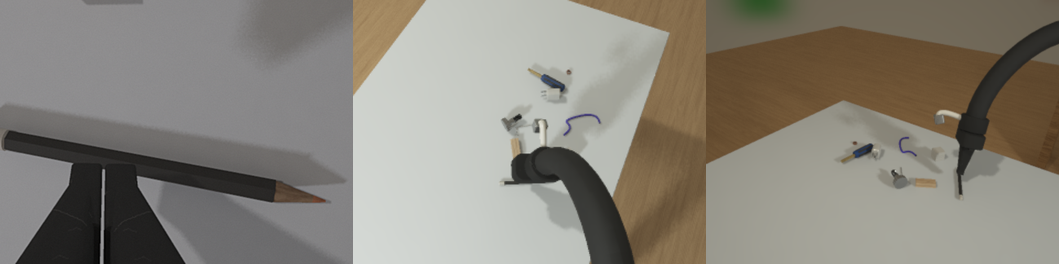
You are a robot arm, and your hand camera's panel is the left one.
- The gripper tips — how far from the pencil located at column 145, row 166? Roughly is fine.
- 3 centimeters
